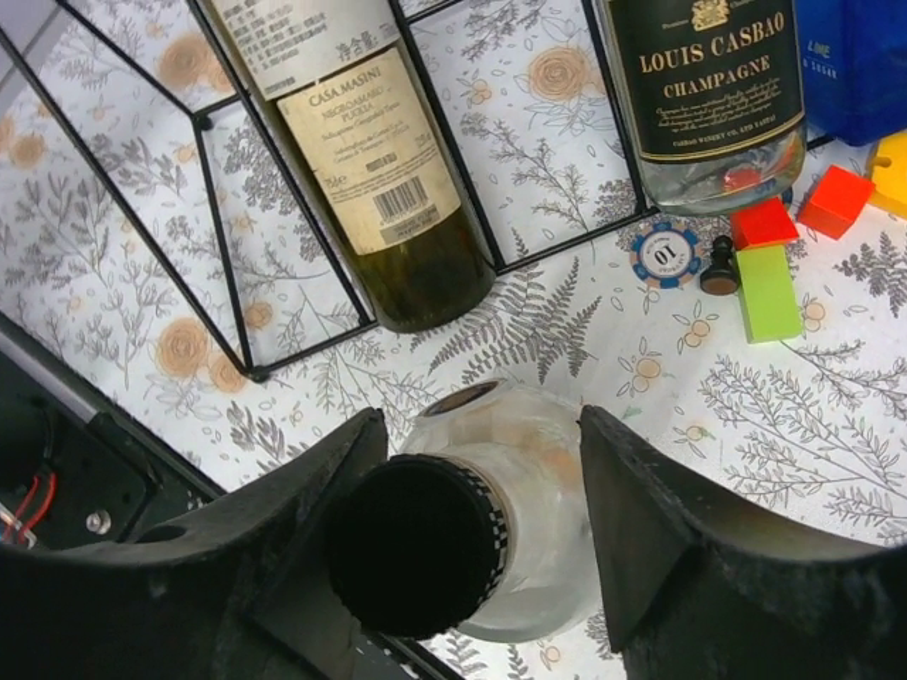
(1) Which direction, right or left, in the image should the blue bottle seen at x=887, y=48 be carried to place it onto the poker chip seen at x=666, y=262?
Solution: left
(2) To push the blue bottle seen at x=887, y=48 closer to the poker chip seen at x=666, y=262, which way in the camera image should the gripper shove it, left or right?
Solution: left
